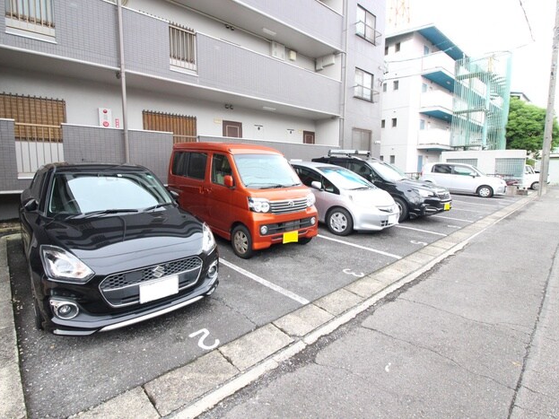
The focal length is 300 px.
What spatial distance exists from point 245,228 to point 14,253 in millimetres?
3718

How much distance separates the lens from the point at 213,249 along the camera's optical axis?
126 inches

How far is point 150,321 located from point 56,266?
101cm

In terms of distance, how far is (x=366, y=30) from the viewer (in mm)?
14586

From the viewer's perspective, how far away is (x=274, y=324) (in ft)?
10.1

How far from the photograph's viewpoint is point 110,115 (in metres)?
7.74

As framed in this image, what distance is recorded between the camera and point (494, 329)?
3.12m

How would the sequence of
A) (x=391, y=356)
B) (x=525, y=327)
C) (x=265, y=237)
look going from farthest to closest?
1. (x=265, y=237)
2. (x=525, y=327)
3. (x=391, y=356)

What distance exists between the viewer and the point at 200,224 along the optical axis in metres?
3.38

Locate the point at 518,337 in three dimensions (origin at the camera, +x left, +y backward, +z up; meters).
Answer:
(-2.27, -2.98, -1.23)

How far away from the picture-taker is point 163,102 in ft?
28.8

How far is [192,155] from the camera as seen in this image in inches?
226

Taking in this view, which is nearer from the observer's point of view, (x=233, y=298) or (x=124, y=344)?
(x=124, y=344)

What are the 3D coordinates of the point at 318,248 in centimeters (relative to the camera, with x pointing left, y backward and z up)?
(-69, -549, -71)

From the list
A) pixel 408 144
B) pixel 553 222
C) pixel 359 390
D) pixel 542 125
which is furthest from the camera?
pixel 542 125

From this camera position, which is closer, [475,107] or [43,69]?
[43,69]

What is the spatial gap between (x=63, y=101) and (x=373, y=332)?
26.9ft

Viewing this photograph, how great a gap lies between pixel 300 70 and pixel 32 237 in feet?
34.0

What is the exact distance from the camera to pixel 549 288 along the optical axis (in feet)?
13.7

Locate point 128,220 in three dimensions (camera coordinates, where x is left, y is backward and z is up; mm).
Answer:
(1559, -3065, -112)

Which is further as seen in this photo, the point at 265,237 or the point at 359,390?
the point at 265,237

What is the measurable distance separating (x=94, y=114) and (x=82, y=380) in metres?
7.28

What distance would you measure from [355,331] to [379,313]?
51 cm
